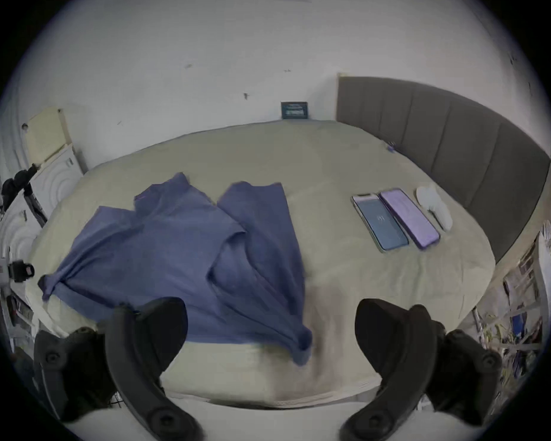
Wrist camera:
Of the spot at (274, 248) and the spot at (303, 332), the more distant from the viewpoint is the spot at (274, 248).
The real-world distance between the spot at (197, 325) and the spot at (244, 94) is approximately 112cm.
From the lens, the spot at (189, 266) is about 22cm away.
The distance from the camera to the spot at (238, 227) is 26cm.
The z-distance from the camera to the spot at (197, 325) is 17cm.
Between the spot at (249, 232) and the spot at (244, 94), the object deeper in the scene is the spot at (244, 94).
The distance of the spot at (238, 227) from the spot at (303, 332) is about 17cm.
